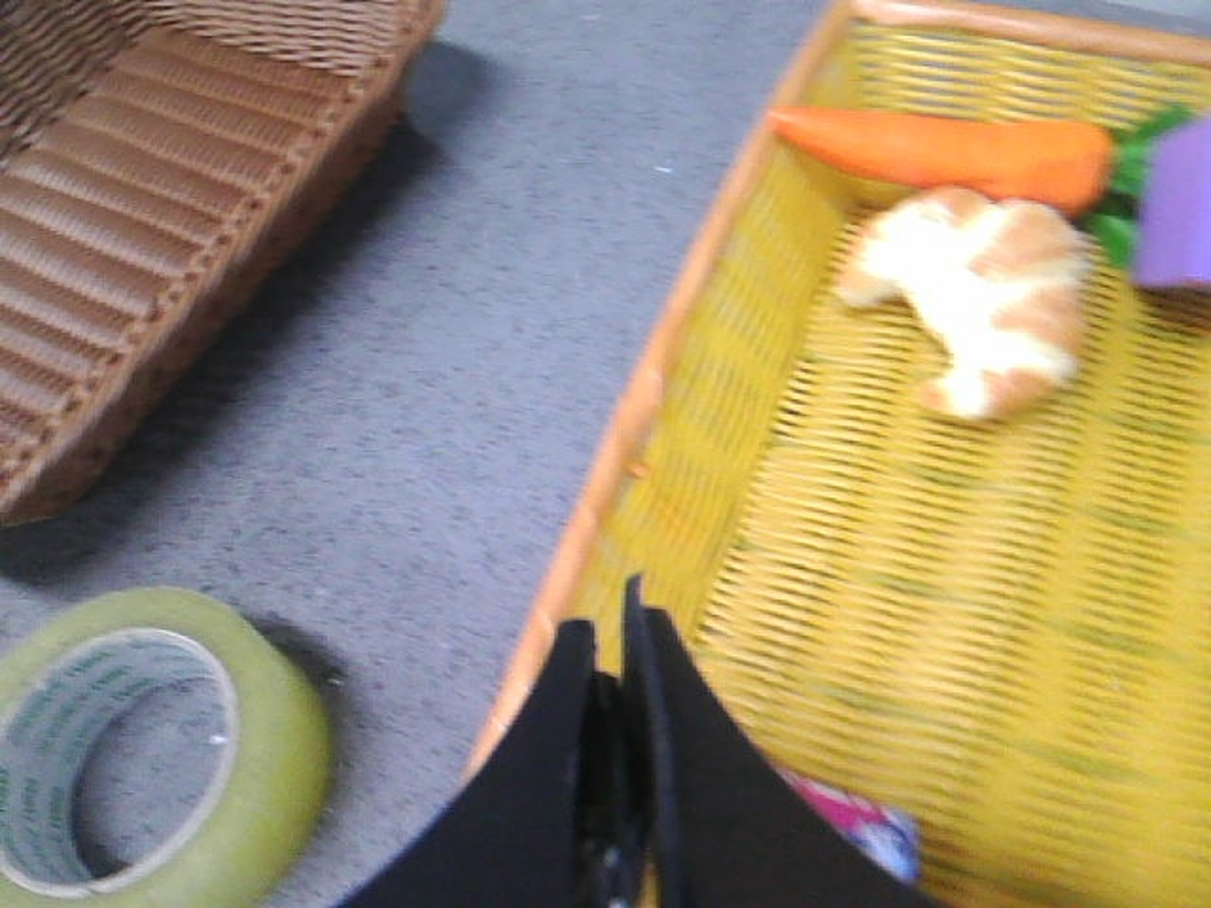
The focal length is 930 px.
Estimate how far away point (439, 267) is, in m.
0.45
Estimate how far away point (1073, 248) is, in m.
0.35
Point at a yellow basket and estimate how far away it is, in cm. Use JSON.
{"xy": [952, 619], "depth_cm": 33.3}
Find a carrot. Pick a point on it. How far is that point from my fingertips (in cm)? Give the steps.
Where the fingertips would meet: pixel (623, 687), depth ≈ 11.7 cm
Carrot: pixel (1053, 161), depth ≈ 36.9 cm
Forward = object depth - fingertip depth = 36.9 - 11.7 = 25.2 cm
Right of the fingertips ≈ 17.5 cm
Down from the fingertips ≈ -13.8 cm
Distance = √(forward² + right² + down²) = √(25.2² + 17.5² + (-13.8)²) = 33.6 cm
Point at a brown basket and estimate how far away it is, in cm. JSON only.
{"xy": [182, 137], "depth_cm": 49.0}
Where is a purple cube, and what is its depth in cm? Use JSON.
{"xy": [1175, 207], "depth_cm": 35.0}
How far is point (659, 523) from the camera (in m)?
0.33
